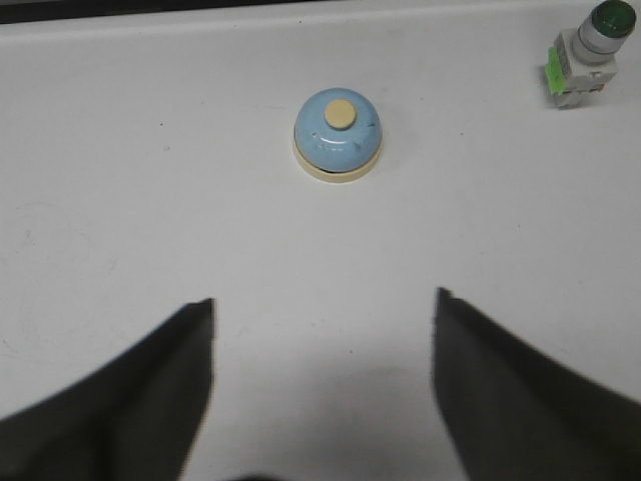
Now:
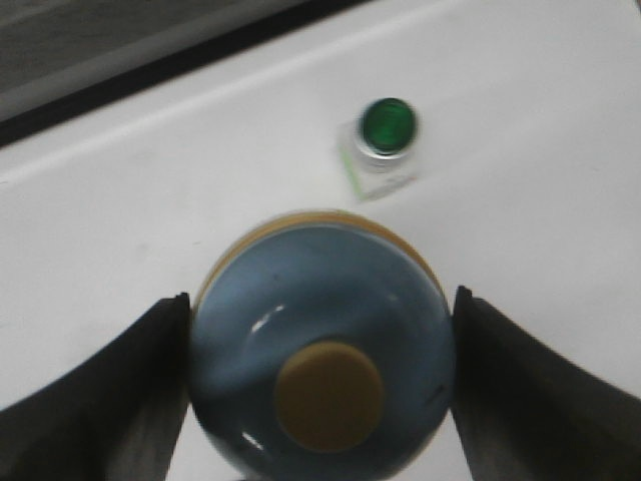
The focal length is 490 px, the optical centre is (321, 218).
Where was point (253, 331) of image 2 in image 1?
out of view
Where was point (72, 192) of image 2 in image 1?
[340, 42]
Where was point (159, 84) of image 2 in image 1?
out of view
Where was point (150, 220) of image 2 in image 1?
[389, 75]
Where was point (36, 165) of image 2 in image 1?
[321, 18]
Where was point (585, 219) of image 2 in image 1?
out of view
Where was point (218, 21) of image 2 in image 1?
out of view
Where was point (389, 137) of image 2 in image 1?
[614, 25]
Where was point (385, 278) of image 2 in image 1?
out of view
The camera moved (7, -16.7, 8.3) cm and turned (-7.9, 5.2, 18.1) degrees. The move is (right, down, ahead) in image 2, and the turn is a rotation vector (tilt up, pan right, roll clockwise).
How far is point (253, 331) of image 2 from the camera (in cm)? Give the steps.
Same point in image 1: out of view, so can't triangulate
Estimated depth: about 9.1 cm
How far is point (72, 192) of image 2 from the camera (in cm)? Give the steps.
Same point in image 1: (340, 42)
Lens distortion: small
Without the rotation = (340, 42) rotated by (7.9, -5.2, -18.1) degrees = (225, -29)
Shift in y = -29 - 192 = -221 px
Pixels from centre = -29 - 218 = -247 px
Depth = (focal length * move down - pixels from centre * move ahead) / shift = (490 * (-16.7) - (-247) * 8.3) / (-221) = (-8183 - (-2050.1)) / (-221) = -6132.9 / (-221) = 27.8 cm
